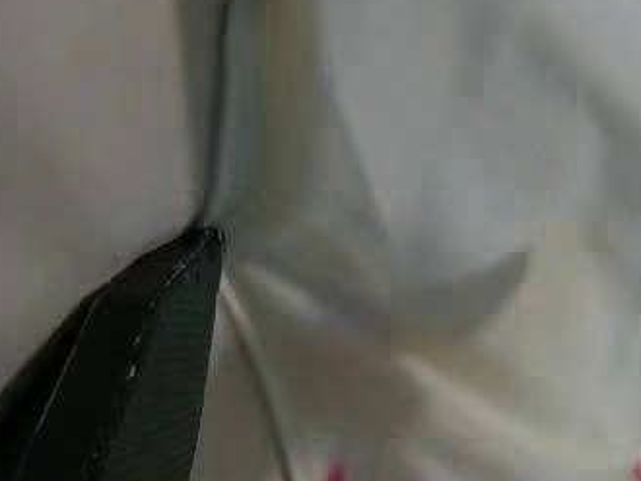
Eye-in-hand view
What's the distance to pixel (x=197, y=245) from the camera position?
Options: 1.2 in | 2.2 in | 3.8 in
3.8 in
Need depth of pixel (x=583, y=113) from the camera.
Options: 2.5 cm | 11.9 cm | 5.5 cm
11.9 cm
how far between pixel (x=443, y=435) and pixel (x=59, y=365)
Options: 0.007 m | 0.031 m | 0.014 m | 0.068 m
0.068 m
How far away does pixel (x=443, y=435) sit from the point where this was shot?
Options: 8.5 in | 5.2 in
5.2 in
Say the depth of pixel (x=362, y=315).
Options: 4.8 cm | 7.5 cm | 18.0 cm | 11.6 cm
11.6 cm
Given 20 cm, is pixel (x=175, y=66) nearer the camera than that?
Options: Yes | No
Yes
